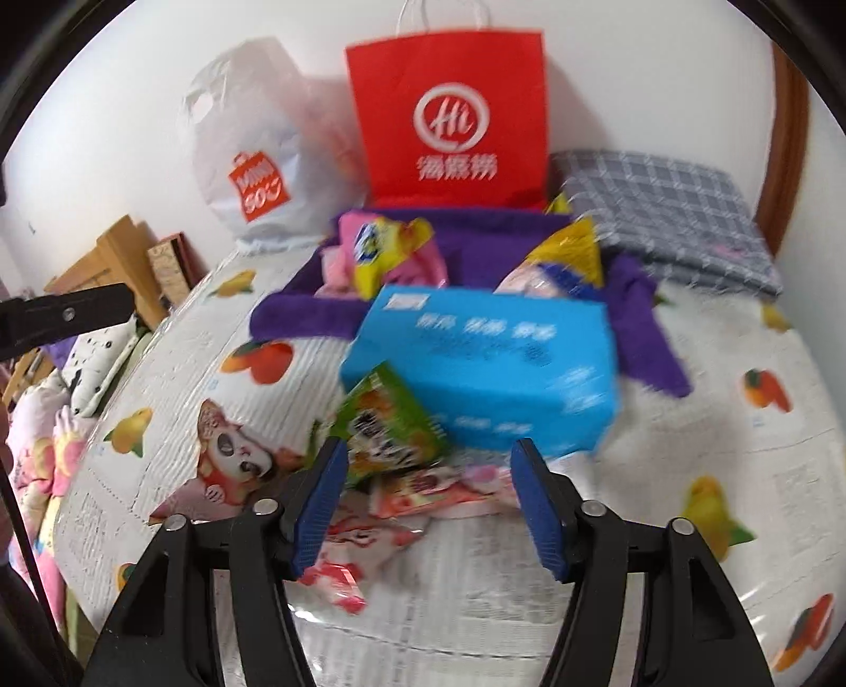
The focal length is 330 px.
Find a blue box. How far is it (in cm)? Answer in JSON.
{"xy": [487, 370], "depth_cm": 16.4}
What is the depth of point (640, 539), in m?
0.061
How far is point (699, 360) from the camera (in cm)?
21.9
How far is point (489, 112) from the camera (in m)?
0.284
